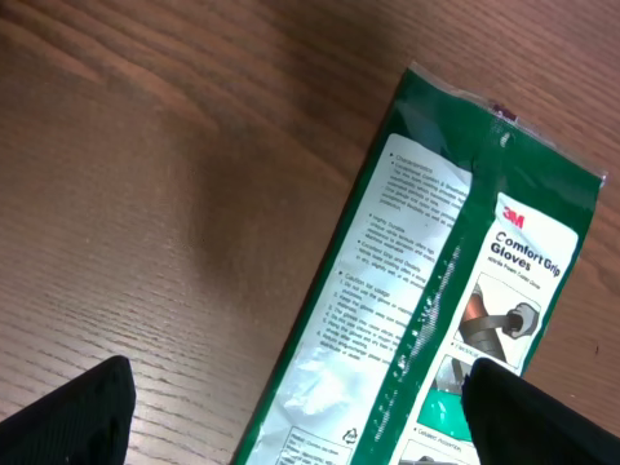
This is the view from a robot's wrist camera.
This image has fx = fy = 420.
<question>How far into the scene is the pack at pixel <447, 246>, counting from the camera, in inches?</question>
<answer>8.9 in</answer>
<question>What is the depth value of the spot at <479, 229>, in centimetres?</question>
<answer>23.2 cm</answer>
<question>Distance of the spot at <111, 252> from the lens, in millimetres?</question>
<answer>201 mm</answer>
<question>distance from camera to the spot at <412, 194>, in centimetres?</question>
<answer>22.6 cm</answer>
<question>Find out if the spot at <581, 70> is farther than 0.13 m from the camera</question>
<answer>Yes</answer>
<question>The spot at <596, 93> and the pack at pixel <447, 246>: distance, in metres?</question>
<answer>0.146 m</answer>
